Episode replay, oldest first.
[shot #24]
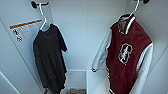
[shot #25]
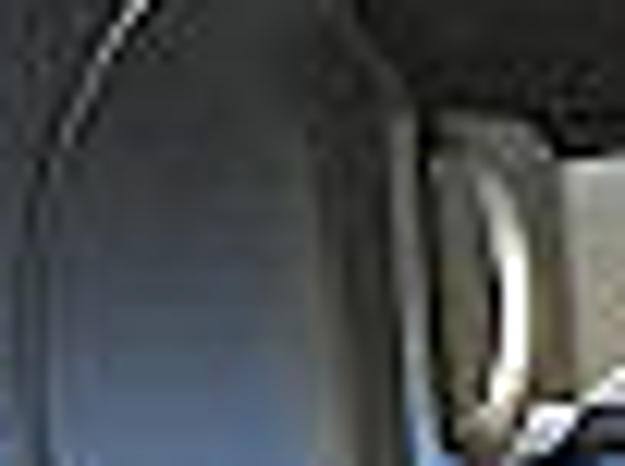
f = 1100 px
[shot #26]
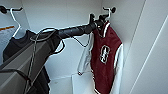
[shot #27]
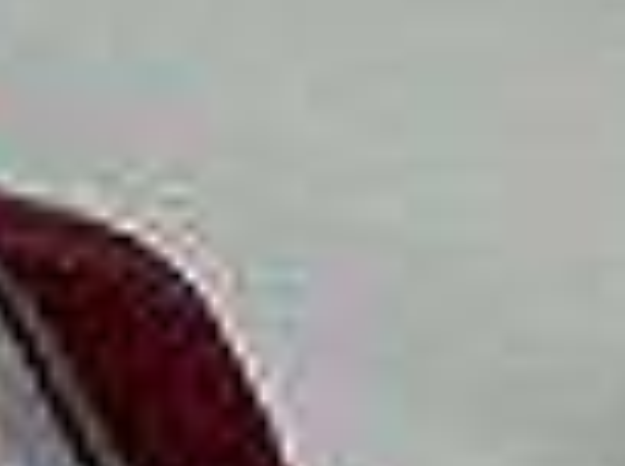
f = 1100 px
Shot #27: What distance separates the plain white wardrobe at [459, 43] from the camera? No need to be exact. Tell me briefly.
About 9 inches.
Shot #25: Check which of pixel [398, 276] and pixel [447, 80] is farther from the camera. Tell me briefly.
Pixel [447, 80] is deeper.
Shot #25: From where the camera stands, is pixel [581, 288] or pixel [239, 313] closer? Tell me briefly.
Should be pixel [581, 288].
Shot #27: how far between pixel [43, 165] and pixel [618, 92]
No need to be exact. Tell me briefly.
5 inches
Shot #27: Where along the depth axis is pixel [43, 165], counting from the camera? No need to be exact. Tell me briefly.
Approximately 8 inches.
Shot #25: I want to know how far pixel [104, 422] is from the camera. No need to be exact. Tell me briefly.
The depth is 15 inches.
